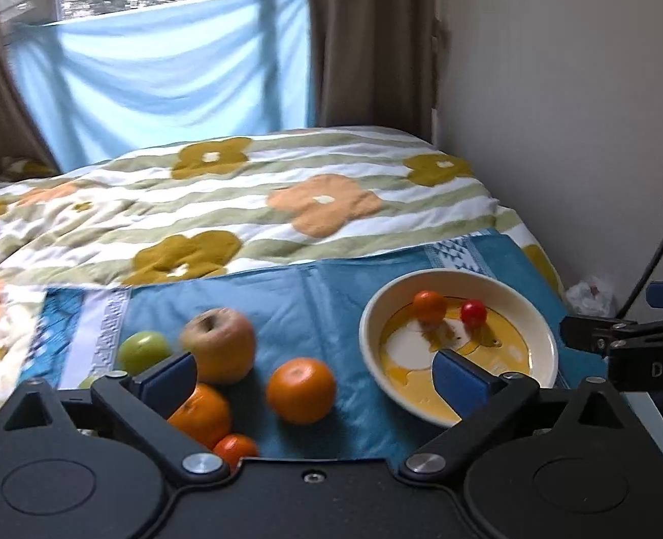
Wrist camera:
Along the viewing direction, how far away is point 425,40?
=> I'd say 1.302 m.
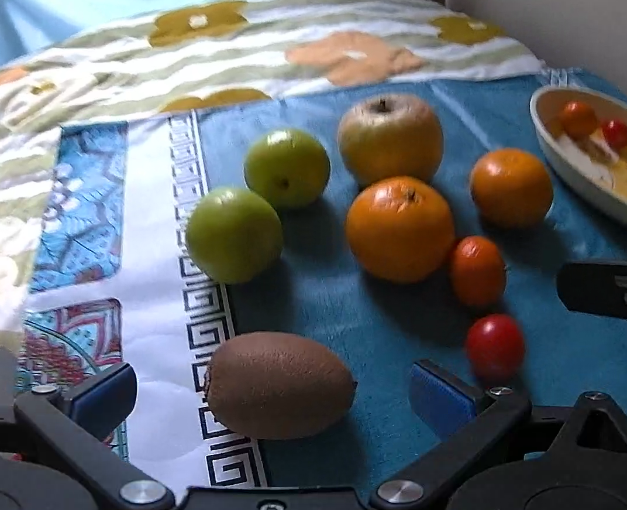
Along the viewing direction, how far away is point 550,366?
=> I'd say 0.214 m.
